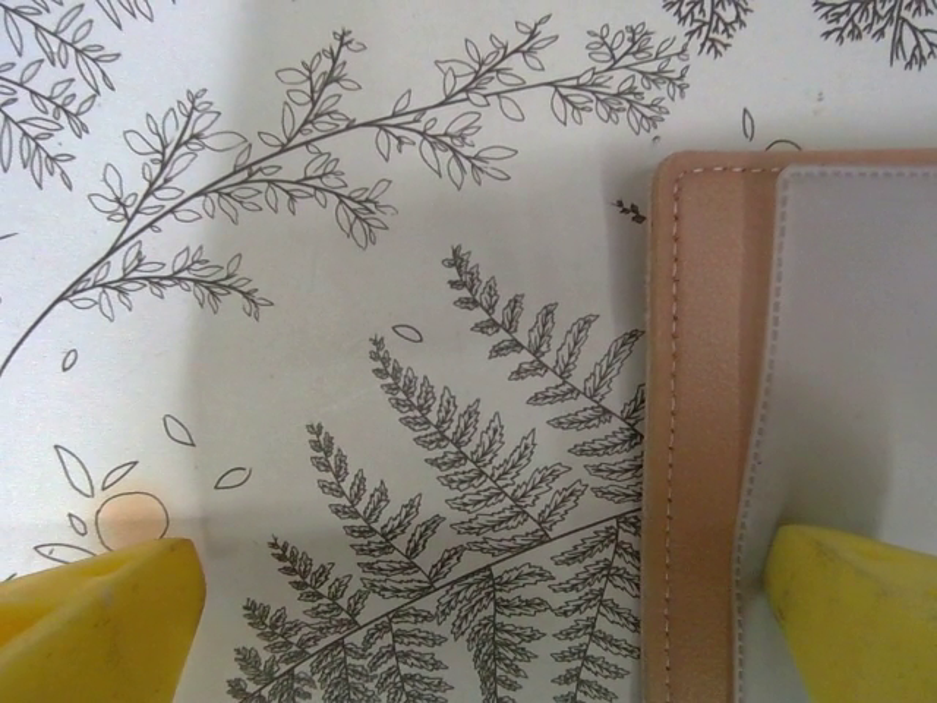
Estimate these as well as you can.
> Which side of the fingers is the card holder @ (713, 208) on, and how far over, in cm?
Roughly 3.6 centimeters to the right.
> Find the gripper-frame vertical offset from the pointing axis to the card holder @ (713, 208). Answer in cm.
Move the gripper 5.3 centimeters up.
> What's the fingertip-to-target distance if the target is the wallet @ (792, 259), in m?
It measures 0.069 meters.
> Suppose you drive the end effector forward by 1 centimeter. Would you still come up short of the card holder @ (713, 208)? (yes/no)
Yes.
